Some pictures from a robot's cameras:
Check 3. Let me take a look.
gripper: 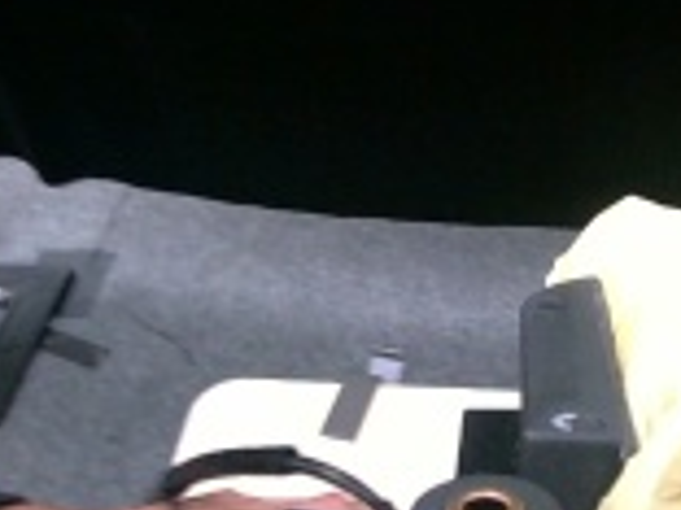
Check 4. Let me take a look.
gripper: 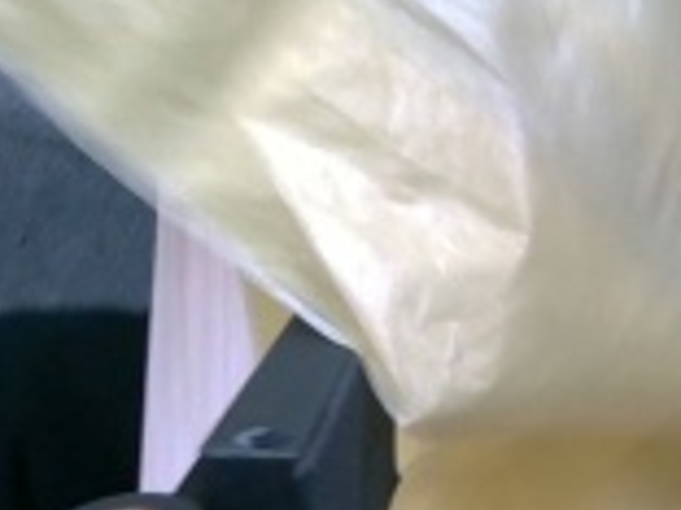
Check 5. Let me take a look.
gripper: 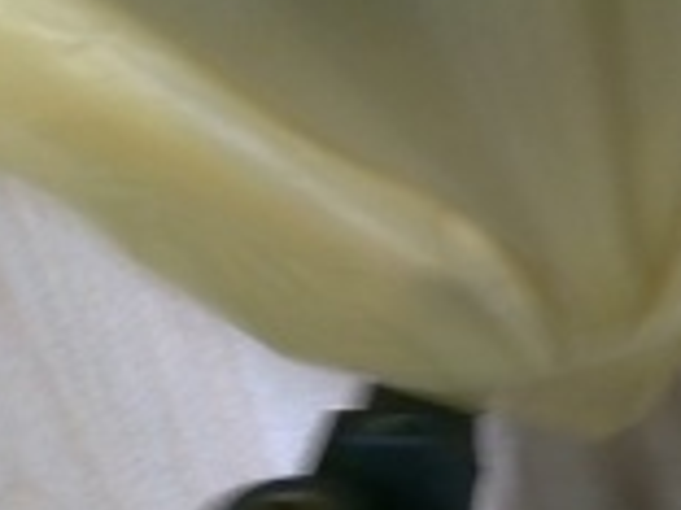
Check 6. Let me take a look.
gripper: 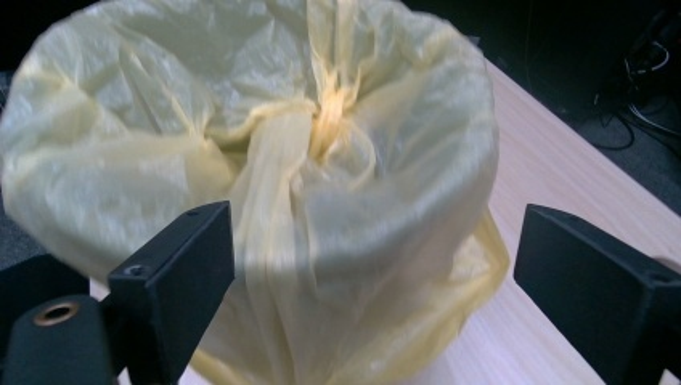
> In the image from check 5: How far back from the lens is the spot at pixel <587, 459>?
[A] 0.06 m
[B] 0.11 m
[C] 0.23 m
B
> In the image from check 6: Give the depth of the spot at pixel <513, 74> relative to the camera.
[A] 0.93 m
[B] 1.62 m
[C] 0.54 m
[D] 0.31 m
B
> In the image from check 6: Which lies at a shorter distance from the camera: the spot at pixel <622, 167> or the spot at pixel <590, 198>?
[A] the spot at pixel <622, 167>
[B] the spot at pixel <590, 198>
B
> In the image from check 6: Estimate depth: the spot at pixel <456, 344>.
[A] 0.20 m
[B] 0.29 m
B
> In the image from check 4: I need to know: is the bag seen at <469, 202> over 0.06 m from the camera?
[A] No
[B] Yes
B
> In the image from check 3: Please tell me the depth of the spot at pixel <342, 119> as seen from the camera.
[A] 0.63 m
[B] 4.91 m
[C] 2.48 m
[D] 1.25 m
D
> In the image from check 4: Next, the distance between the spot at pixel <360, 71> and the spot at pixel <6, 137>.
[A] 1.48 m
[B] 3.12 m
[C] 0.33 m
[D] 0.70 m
A
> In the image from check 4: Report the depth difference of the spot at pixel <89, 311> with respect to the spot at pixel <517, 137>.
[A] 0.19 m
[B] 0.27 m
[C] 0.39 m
C
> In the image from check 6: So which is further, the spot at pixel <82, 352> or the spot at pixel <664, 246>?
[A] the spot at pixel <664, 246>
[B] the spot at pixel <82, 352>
A
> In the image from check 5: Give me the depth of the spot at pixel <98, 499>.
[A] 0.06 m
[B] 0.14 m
B
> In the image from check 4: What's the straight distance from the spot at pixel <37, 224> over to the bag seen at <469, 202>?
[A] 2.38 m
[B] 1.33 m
B
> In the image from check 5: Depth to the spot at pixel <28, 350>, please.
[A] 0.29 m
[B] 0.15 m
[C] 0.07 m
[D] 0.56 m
B
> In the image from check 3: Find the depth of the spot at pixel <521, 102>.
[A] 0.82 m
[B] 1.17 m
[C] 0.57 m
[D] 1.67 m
B
